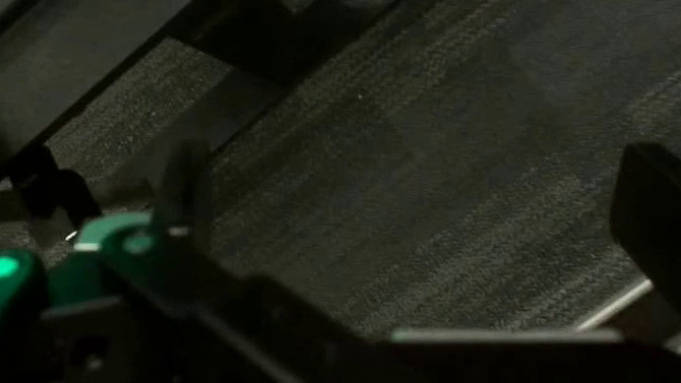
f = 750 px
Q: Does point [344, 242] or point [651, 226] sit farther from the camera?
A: Point [344, 242].
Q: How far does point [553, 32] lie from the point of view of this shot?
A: 108.2 centimeters.
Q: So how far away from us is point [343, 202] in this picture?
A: 112.8 centimeters.
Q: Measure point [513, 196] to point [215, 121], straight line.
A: 44.4 centimeters.
